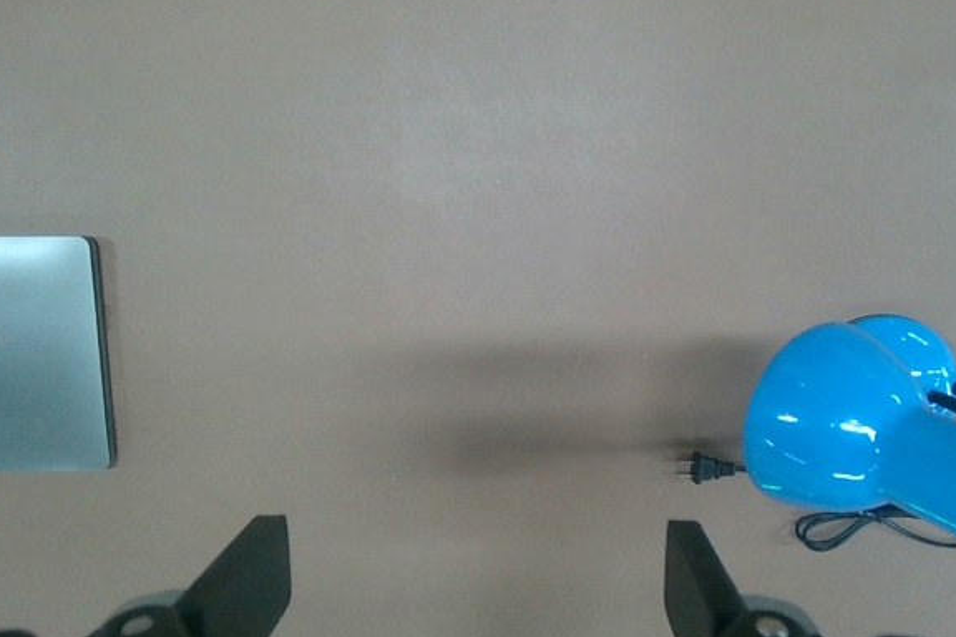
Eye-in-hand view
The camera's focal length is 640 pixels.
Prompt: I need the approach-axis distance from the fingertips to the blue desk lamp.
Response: About 7.0in.

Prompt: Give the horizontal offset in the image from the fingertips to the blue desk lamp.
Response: Right 7.5in.

